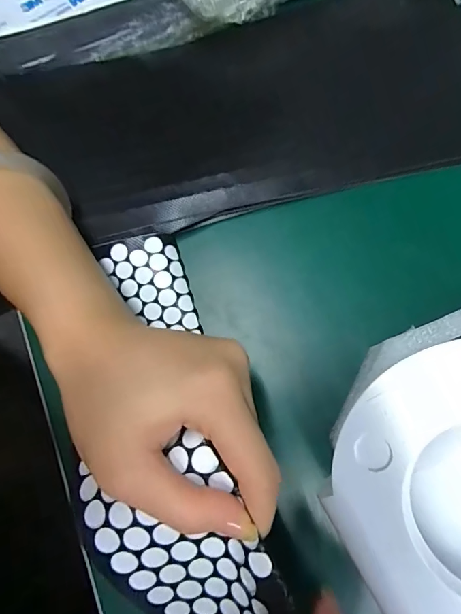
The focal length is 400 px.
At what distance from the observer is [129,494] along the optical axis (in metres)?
0.141

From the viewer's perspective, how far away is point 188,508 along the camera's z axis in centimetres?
14.0

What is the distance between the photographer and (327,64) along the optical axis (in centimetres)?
31.7

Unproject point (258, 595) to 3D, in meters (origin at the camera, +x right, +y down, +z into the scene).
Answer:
(0.012, 0.106, 0.145)

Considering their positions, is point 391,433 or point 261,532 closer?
point 391,433

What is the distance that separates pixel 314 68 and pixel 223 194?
16.3cm

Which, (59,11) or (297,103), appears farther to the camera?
(297,103)

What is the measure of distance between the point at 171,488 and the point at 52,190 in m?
0.161

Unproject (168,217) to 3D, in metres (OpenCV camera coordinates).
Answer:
(-0.033, -0.052, 0.244)

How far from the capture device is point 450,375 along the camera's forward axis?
92 mm

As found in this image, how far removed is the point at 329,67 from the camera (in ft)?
1.050

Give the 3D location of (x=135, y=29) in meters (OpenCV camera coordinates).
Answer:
(-0.057, -0.179, 0.271)

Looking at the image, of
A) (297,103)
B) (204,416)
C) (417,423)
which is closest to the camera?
(417,423)

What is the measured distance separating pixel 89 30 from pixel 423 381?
0.949 feet

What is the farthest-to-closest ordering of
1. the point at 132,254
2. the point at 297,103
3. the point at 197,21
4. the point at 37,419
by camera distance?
the point at 37,419 > the point at 297,103 > the point at 197,21 > the point at 132,254

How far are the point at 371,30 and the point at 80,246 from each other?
272 millimetres

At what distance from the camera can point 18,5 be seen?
0.848 ft

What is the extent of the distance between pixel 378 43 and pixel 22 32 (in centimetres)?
25.1

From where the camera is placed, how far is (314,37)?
0.958ft

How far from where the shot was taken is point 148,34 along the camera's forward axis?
27.4cm

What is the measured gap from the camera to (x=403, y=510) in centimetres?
10.0

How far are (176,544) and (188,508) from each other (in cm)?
2.8

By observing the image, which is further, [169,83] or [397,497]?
[169,83]
